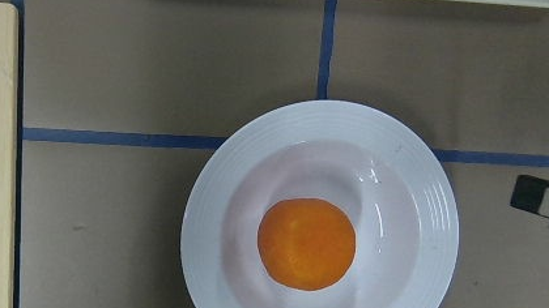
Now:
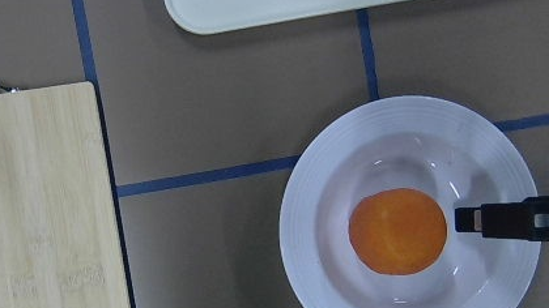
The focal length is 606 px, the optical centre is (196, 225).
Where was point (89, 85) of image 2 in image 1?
[10, 8]
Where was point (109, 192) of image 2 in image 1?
[11, 132]
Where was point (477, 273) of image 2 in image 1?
[377, 302]
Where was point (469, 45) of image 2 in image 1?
[436, 60]
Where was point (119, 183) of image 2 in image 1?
[27, 124]
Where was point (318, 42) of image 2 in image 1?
[276, 19]
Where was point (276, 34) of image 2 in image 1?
out of view
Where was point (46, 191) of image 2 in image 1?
out of view
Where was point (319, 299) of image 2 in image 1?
[210, 294]
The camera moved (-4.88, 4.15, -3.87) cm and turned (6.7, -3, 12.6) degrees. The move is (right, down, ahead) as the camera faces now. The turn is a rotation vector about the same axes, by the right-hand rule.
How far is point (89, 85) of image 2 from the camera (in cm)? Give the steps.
In image 1: (10, 8)
Lens distortion: small
Without the rotation = (10, 8) rotated by (-6.7, 3, -12.6) degrees = (16, 127)
Parallax in x = 16 - 89 = -73 px
Pixels from centre = 16 - 196 = -180 px
Depth = (focal length × move right - pixels from centre × move ahead) / parallax = (606 × (-4.88) - (-180) × (-3.87)) / (-73) = (-2957.28 - 696.6) / (-73) = -3653.88 / (-73) = 50.1 cm
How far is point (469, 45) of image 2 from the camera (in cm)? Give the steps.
In image 1: (436, 60)
Lens distortion: small
Without the rotation = (436, 60) rotated by (-6.7, 3, -12.6) degrees = (431, 80)
Parallax in x = 431 - 469 = -38 px
Pixels from centre = 431 - 196 = 235 px
Depth = (focal length × move right - pixels from centre × move ahead) / parallax = (606 × (-4.88) - 235 × (-3.87)) / (-38) = (-2957.28 - (-909.45)) / (-38) = -2047.83 / (-38) = 53.9 cm
